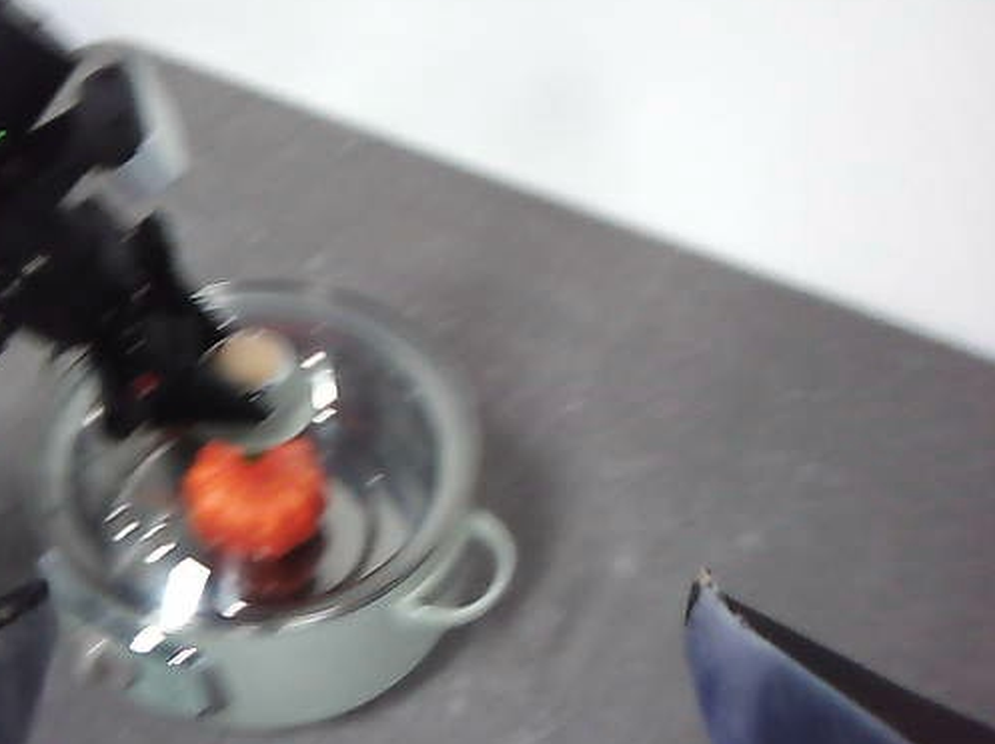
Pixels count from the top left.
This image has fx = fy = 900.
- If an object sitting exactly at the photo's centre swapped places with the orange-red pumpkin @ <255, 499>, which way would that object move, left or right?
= left
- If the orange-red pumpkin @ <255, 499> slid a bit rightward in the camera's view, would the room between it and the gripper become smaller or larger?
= smaller
